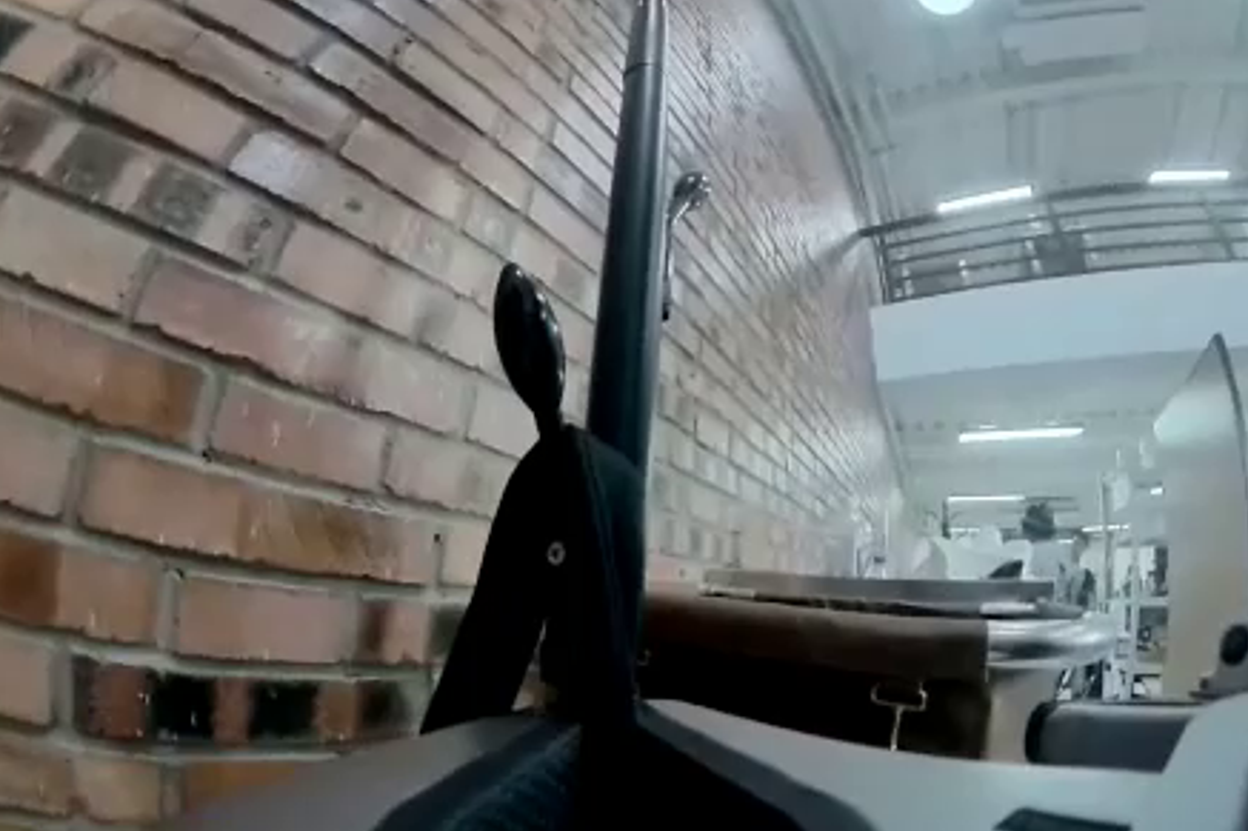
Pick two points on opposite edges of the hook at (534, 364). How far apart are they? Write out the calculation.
Real size ≈ 4.7 cm
Opposite edges: (509, 263), (552, 432)
Apparent size = √((552 - 509)² + (432 - 263)²) = 174 px
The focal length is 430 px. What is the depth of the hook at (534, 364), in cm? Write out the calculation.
Depth = focal length · real size / apparent size = 430 · 4.7 / 174 = 11.6 cm
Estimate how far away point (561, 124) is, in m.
0.46
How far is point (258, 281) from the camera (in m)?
0.23
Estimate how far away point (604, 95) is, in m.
0.53
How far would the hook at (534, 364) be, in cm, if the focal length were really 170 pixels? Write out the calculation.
Depth = focal length · real size / apparent size = 170 · 4.7 / 174 = 4.6 cm
